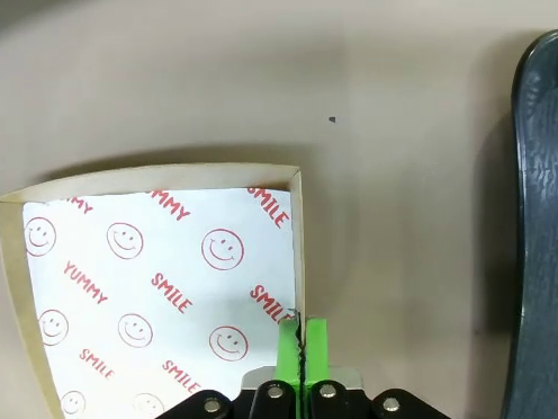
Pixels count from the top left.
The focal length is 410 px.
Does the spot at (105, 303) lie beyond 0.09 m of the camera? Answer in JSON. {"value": true}
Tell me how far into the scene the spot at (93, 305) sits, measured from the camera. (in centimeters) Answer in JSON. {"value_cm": 18.1}
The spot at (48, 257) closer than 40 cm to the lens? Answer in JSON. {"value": true}
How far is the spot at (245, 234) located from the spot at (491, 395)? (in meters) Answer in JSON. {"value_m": 0.141}
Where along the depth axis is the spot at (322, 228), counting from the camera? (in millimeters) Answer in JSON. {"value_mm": 161}
